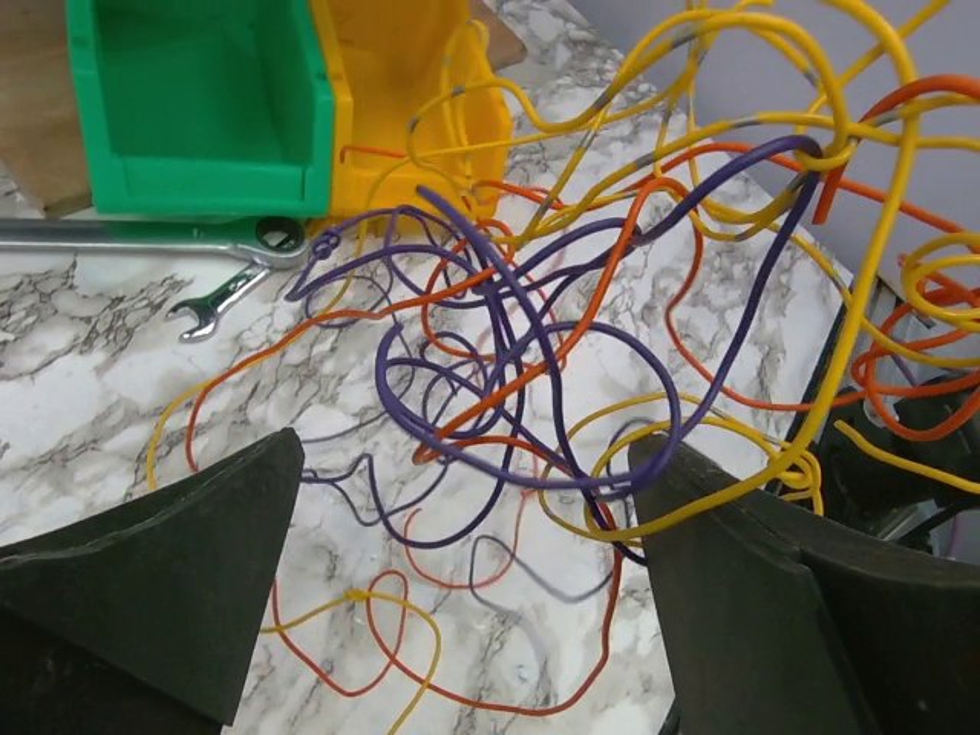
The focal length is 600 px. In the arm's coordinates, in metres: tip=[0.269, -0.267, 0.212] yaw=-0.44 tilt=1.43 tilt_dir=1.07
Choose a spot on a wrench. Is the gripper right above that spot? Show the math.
Wrench: at (270, 241)
Spot straight below the gripper: (329, 594)
Error right in the image ~ -0.067 m
Error up in the image ~ 0.196 m
Image right, in the arm's axes = (cos(yaw), sin(yaw)) = (cos(-0.44), sin(-0.44)) = (0.905, -0.426)
Image up, in the arm's axes = (-sin(yaw), cos(yaw)) = (0.426, 0.905)
Move = error right * image right + error up * image up = -0.067 * (0.905, -0.426) + 0.196 * (0.426, 0.905) = (0.023, 0.206) m
Goal = tip + move = (0.269, -0.267) + (0.023, 0.206) = (0.292, -0.061) m
Distance to move = sqrt(0.023**2 + 0.206**2) = 0.207 m
Lined up (within 0.02 m)? 0.207 >= 0.02, so no
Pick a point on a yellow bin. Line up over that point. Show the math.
Yellow bin: at (395, 54)
Spot straight below the gripper: (329, 594)
Error right in the image ~ -0.012 m, after correcting for the viewing angle (in raw pixels, the point is right of the landing spot)
Error up in the image ~ 0.397 m
Image right, in the arm's axes = (cos(yaw), sin(yaw)) = (cos(-0.44), sin(-0.44)) = (0.905, -0.426)
Image up, in the arm's axes = (-sin(yaw), cos(yaw)) = (0.426, 0.905)
Move = error right * image right + error up * image up = -0.012 * (0.905, -0.426) + 0.397 * (0.426, 0.905) = (0.158, 0.364) m
Goal = tip + move = (0.269, -0.267) + (0.158, 0.364) = (0.427, 0.097) m
Distance to move = sqrt(0.158**2 + 0.364**2) = 0.397 m
Lined up before moving (within 0.02 m)? 0.397 >= 0.02, so no
